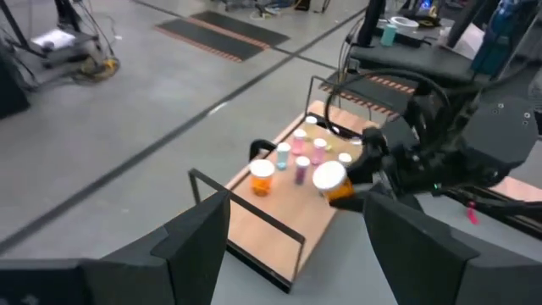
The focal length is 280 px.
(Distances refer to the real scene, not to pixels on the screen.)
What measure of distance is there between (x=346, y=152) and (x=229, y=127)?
1558 mm

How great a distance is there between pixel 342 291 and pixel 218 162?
147.8 centimetres

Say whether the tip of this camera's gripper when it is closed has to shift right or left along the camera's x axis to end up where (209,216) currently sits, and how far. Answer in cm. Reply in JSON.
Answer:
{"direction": "left", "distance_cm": 2.9}

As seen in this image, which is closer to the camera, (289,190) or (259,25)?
(289,190)

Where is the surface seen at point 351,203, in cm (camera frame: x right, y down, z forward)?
(10.5, 6.5, 36.8)

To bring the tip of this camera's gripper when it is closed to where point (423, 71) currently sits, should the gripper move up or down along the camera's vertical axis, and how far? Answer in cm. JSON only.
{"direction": "up", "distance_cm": 28.3}

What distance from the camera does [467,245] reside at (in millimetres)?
64

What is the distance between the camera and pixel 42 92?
228.0cm

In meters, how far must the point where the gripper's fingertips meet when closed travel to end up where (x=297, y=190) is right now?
0.475

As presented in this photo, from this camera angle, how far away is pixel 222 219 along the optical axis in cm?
9.3

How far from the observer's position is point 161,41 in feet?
10.383

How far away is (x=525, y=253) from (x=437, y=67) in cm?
56.5

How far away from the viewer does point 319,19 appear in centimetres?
405.9

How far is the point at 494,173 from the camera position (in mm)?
292

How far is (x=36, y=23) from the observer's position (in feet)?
9.711

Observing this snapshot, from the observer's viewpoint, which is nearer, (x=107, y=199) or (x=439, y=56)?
(x=439, y=56)

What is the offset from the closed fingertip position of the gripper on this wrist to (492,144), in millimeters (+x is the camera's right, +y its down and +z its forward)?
(205, -29, 157)

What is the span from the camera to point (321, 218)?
53.3cm

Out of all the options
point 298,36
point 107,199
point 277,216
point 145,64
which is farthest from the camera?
point 298,36

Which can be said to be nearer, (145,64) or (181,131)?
(181,131)

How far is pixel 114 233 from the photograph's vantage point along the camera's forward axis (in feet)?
4.672

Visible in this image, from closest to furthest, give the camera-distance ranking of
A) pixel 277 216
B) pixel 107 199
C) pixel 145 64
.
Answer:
pixel 277 216
pixel 107 199
pixel 145 64

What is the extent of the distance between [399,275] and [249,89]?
2572 mm

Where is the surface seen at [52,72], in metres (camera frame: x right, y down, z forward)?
(-2.046, -0.763, 2.506)

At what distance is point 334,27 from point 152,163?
3.287 metres

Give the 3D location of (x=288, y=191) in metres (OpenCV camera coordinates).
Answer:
(0.031, 0.075, 0.576)

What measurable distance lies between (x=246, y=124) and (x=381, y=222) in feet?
6.982
